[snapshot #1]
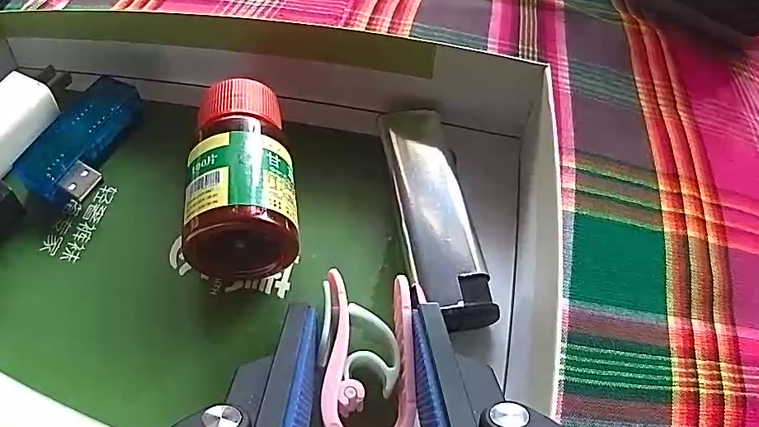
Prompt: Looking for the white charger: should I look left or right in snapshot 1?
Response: left

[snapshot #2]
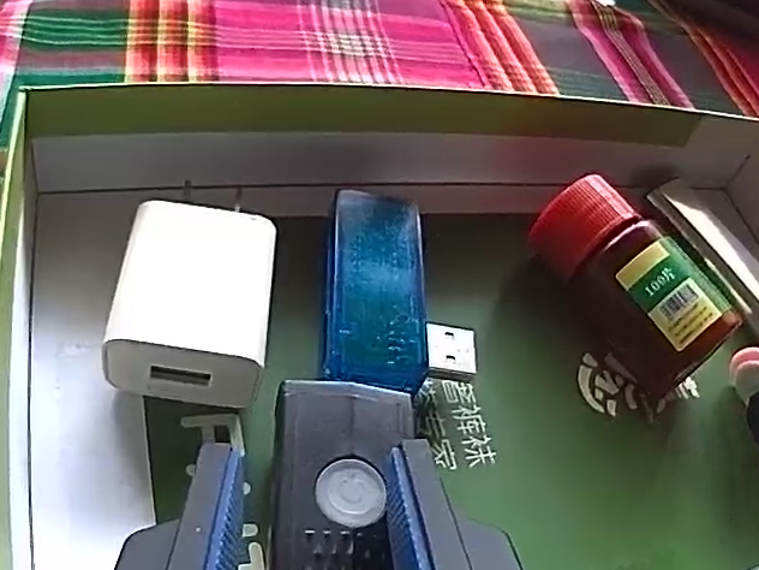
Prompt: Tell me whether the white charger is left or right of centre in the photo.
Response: left

